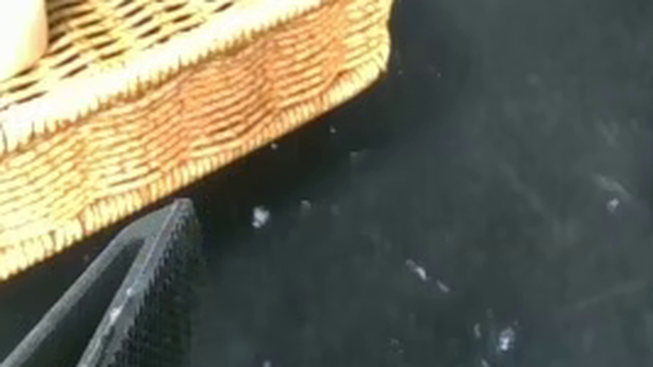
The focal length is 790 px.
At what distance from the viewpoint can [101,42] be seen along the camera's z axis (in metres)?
0.288

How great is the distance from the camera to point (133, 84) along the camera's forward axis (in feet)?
0.697

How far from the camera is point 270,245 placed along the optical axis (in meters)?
0.261

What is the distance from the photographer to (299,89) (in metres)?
0.269

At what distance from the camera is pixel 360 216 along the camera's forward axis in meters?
0.268

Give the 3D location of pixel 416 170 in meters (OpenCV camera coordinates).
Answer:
(0.033, -0.005, 0.279)

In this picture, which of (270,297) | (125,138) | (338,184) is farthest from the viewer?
(338,184)

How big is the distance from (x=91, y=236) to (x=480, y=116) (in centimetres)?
14.1

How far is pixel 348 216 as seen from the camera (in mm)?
268

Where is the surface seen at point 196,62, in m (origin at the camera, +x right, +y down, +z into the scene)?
(-0.034, -0.032, 0.220)

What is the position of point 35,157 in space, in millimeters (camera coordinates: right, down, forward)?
(-74, -6, 217)

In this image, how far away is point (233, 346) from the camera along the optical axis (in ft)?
0.798

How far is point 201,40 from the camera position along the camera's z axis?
0.716 ft

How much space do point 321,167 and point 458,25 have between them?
0.285ft

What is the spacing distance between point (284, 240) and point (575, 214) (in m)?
0.103

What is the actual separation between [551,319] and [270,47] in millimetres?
124

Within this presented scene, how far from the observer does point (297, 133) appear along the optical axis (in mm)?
283

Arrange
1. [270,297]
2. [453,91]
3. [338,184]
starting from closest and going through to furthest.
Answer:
1. [270,297]
2. [338,184]
3. [453,91]

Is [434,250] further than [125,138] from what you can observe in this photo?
Yes

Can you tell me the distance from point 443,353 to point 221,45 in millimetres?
114

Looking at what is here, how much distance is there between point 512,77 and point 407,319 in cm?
11.0

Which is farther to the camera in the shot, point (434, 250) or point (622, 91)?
point (622, 91)

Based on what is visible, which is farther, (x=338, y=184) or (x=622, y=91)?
(x=622, y=91)
